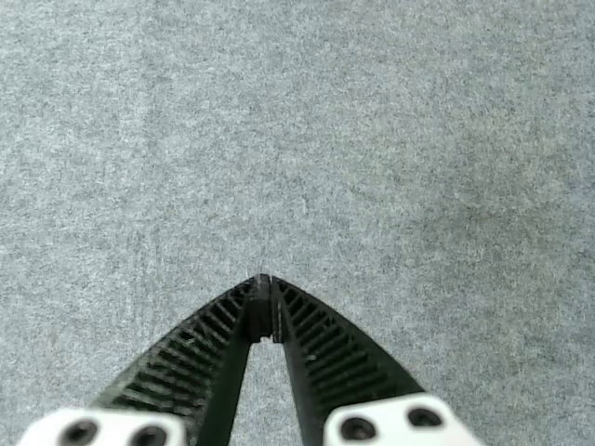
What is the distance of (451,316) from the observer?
0.314 m

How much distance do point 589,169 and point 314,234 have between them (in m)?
0.218

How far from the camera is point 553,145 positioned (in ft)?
1.089

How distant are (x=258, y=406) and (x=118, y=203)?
0.192m

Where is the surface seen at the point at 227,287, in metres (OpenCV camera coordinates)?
(-0.046, 0.054, 0.328)

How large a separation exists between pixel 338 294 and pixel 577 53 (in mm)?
275

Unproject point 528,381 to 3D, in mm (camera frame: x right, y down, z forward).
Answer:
(173, 117, 304)

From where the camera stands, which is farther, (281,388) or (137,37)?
(137,37)

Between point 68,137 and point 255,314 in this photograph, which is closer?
point 255,314

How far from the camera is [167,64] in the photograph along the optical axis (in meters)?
0.363

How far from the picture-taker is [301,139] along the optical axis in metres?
0.344

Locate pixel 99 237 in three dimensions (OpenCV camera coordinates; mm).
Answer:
(-151, 16, 341)

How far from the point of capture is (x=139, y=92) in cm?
35.9

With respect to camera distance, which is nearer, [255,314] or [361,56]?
[255,314]

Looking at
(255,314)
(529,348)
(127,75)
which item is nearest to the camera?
(255,314)

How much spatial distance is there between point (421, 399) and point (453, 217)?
27.2 centimetres

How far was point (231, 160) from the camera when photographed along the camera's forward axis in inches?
13.57

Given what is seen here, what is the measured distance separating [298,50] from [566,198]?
0.794 feet

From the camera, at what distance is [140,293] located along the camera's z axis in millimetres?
332

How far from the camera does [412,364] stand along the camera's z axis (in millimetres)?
310

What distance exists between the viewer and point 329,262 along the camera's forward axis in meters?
0.326

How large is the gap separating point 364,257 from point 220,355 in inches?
9.47

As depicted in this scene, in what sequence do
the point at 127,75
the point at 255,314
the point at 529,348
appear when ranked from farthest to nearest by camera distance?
the point at 127,75, the point at 529,348, the point at 255,314
